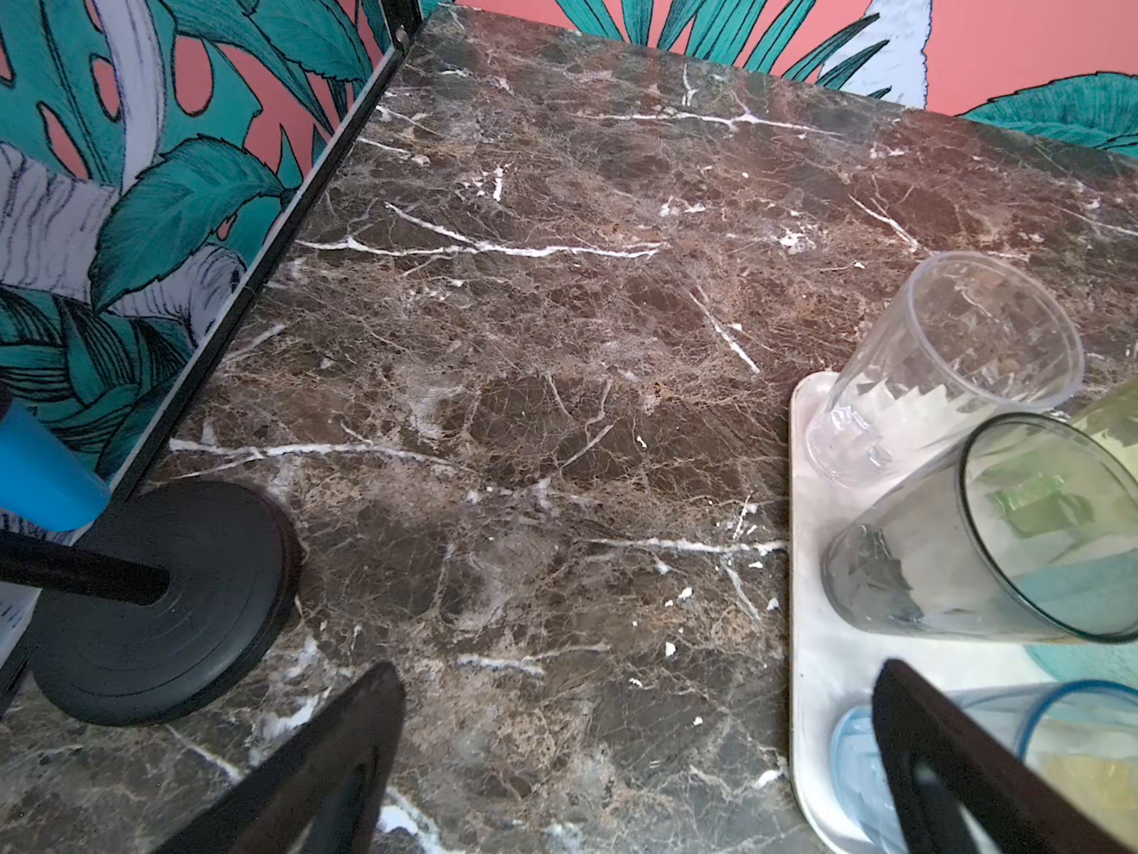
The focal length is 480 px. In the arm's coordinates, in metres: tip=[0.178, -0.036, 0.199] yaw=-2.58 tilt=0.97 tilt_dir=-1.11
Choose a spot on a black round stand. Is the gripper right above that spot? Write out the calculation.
Black round stand: at (162, 606)
Spot straight below the gripper: (584, 686)
Offset right in the picture ≈ -0.215 m
Offset up in the picture ≈ 0.032 m
Picture right, in the arm's axes = (cos(yaw), sin(yaw)) = (cos(-2.58), sin(-2.58)) = (-0.846, -0.533)
Picture up, in the arm's axes = (-sin(yaw), cos(yaw)) = (0.533, -0.846)
Move = offset right * picture right + offset up * picture up = -0.215 * (-0.846, -0.533) + 0.032 * (0.533, -0.846) = (0.199, 0.088) m
New position = tip + move = (0.178, -0.036) + (0.199, 0.088) = (0.377, 0.052) m
Length of the move = sqrt(0.199^2 + 0.088^2) = 0.218 m
Lined up (within 0.02 m)? 0.218 >= 0.02, so no
